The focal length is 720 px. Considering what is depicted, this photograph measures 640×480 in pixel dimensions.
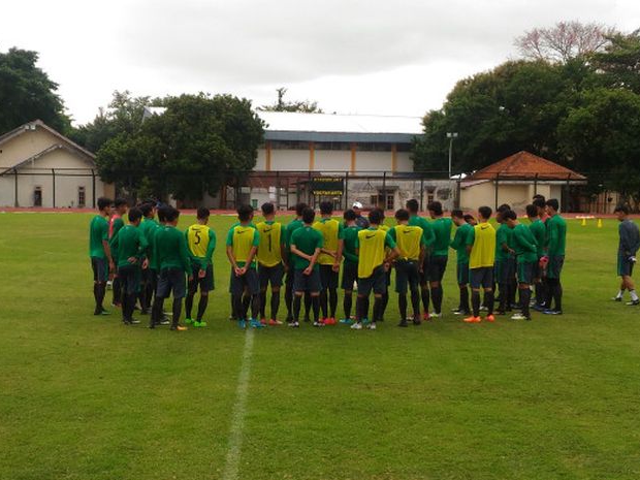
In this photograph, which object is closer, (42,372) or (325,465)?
(325,465)

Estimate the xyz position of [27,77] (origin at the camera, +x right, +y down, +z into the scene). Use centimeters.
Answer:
(-2612, -1447, 6402)

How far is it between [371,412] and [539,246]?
6494 mm

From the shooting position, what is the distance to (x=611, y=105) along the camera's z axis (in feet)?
168

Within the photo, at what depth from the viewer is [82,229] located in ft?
97.5

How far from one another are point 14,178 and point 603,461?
5448 centimetres

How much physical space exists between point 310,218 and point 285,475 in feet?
18.7

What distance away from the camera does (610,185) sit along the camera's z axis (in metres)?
52.8

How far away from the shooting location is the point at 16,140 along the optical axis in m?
58.1

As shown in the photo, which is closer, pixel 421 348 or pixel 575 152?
pixel 421 348

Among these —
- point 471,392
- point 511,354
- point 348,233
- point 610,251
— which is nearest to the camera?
point 471,392

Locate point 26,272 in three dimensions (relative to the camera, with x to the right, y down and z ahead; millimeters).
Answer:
(-6840, 745, 16704)

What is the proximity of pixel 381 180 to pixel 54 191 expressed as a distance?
25.4 meters

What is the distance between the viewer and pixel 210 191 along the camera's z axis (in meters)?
52.5

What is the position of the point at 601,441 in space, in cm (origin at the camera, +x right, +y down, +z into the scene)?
(234, 168, 607)

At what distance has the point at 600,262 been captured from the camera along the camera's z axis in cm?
2029

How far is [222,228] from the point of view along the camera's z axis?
30.7 m

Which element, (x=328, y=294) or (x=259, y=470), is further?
(x=328, y=294)

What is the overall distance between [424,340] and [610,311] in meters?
4.48

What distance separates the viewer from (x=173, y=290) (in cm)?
1031

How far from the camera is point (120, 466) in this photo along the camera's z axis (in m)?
5.39

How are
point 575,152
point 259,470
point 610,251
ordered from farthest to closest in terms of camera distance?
point 575,152, point 610,251, point 259,470

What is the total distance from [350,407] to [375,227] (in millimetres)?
4306
